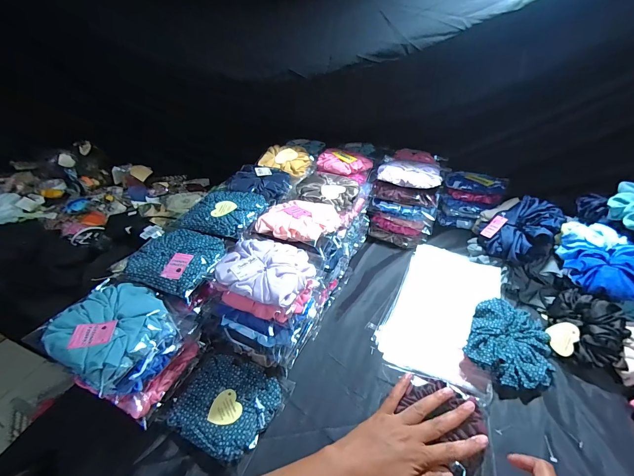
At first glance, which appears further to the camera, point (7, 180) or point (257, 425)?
point (7, 180)

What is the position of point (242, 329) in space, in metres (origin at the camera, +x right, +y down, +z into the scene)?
(-0.106, 0.131, 0.436)

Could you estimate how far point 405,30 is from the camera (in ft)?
1.625

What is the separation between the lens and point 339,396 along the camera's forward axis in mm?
435

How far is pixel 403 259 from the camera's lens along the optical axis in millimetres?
643

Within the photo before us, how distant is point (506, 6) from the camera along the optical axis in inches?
16.67

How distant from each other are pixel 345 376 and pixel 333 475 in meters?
0.145

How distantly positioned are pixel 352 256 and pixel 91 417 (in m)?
0.493

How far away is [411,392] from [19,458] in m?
0.503

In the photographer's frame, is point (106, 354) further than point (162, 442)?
No

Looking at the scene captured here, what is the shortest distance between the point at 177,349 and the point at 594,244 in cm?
62.5

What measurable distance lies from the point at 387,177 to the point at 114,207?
841 millimetres

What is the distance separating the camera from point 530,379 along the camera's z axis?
0.417 m

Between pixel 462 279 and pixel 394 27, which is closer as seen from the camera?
pixel 394 27

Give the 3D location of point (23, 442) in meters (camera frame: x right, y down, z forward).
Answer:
(-0.384, 0.268, 0.399)

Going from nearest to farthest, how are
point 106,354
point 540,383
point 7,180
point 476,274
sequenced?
point 106,354 < point 540,383 < point 476,274 < point 7,180

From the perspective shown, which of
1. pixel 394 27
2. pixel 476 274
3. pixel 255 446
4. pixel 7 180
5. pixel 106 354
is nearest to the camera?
pixel 106 354

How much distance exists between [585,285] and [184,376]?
1.988 ft

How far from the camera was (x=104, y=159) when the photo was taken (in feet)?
3.953

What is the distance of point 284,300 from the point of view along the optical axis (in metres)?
0.384

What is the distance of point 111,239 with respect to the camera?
2.572 ft

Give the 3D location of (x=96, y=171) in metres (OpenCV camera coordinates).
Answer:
(-0.843, -0.256, 1.165)

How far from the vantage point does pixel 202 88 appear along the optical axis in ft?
3.603
